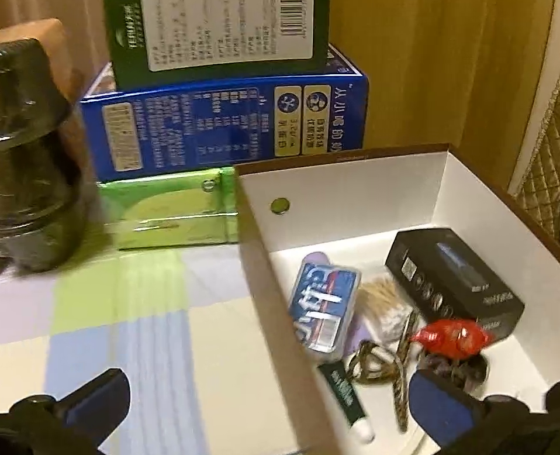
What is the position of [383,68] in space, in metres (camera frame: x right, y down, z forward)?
(0.166, -0.257, 0.654)

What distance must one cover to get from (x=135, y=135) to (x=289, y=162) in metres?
0.153

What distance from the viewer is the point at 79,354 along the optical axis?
1.231 feet

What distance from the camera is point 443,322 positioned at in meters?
0.338

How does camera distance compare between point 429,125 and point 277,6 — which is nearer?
point 277,6

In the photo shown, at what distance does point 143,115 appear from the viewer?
15.59 inches

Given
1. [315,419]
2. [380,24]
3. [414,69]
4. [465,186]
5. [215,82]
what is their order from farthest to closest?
[414,69]
[380,24]
[465,186]
[215,82]
[315,419]

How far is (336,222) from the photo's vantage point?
0.483m

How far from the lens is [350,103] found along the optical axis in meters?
0.424

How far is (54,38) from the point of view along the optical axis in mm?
376

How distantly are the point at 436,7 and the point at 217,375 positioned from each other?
2.069 feet

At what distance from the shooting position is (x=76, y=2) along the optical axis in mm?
1125

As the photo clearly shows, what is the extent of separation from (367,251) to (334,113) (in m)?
0.161

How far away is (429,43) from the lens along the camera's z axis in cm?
65.0

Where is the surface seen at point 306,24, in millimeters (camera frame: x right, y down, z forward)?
(25, -189, 373)

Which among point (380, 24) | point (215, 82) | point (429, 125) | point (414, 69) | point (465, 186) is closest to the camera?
point (215, 82)

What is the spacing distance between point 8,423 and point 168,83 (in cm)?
36.3

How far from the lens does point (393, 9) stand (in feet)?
1.949

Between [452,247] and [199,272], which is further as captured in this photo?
[199,272]

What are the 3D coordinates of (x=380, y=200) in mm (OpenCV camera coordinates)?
(113, -31, 482)

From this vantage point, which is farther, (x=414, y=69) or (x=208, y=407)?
(x=414, y=69)

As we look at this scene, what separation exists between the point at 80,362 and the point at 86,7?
120.7 centimetres

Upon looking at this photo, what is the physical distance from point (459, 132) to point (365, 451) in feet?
2.200
